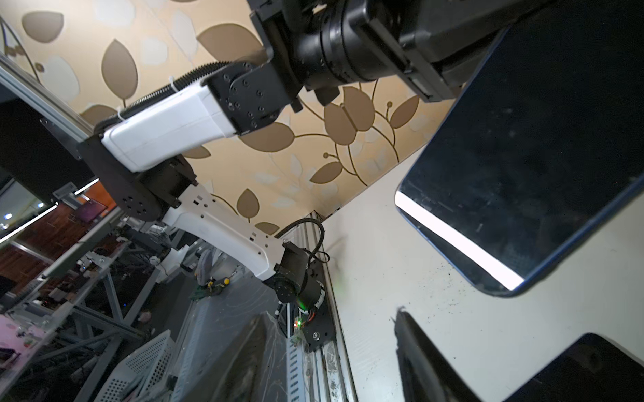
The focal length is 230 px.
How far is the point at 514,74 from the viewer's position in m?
0.099

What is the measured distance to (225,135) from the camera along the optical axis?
24.7 cm

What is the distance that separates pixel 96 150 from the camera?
0.939 ft

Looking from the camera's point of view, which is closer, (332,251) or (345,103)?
(332,251)

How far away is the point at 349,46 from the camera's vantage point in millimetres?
159

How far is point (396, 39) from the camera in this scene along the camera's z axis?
126 millimetres

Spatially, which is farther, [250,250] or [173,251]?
[173,251]

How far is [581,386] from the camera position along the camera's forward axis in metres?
0.225

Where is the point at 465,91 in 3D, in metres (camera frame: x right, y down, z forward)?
(0.073, -0.052, 0.112)

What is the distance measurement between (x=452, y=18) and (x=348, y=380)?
44.5 cm

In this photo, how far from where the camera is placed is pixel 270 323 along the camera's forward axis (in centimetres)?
56.4

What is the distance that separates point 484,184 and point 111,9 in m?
0.740

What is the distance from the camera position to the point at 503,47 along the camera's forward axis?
10.3 cm

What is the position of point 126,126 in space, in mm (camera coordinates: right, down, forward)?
(-222, -80, 269)

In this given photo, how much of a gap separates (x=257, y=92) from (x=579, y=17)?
8.01 inches

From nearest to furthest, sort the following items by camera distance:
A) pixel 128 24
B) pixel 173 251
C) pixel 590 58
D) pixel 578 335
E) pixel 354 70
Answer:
pixel 590 58 → pixel 354 70 → pixel 578 335 → pixel 128 24 → pixel 173 251

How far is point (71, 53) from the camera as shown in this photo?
1.683 ft

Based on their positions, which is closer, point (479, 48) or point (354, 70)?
point (479, 48)

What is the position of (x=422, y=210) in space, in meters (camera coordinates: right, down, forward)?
(0.055, 0.005, 0.123)

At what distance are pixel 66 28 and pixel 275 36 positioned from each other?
61.4 cm

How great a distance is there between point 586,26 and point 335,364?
0.469 meters

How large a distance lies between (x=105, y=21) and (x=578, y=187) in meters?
0.775

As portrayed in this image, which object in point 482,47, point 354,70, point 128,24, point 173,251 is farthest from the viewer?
point 173,251
